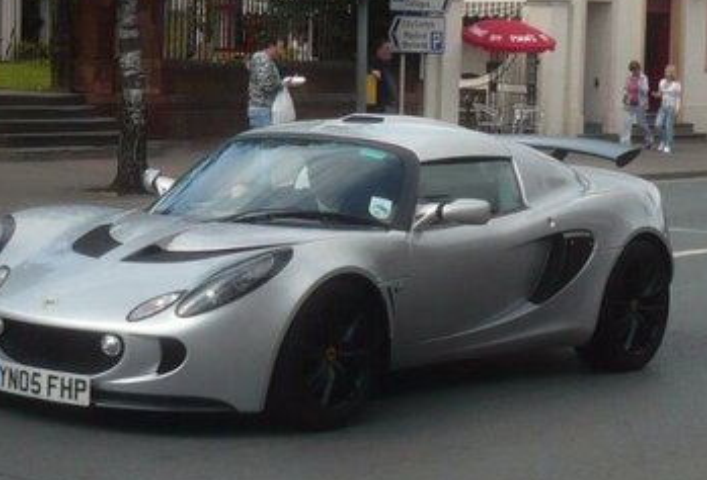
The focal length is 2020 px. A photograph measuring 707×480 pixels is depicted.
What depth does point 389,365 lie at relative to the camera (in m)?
9.46

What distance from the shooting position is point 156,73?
29955 millimetres

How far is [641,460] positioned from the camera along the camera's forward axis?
8.88 meters

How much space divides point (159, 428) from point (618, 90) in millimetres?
33033

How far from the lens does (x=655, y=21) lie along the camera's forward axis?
43.0 metres

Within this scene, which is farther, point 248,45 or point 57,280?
point 248,45

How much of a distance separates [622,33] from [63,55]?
1414 centimetres

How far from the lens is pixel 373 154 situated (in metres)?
9.87

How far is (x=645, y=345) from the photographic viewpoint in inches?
439

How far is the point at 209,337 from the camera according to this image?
8.51 metres

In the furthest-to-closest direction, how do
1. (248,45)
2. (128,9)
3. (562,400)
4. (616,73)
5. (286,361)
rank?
(616,73), (248,45), (128,9), (562,400), (286,361)

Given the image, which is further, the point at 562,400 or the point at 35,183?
the point at 35,183

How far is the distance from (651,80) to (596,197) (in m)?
32.8

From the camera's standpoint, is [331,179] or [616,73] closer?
[331,179]

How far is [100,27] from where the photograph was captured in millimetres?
29532

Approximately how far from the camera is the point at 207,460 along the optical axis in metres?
8.37

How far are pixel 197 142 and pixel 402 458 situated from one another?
73.7 ft

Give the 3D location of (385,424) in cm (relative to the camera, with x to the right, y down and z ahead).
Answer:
(15, 86, 940)

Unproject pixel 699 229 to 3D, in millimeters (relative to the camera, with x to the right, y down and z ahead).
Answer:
(3469, -102, 20276)

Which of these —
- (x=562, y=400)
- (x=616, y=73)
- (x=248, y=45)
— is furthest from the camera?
(x=616, y=73)

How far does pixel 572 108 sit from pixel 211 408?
31.4m

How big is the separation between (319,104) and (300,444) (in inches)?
967

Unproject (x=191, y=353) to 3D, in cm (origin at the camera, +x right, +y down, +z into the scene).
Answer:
(-68, 48, 851)
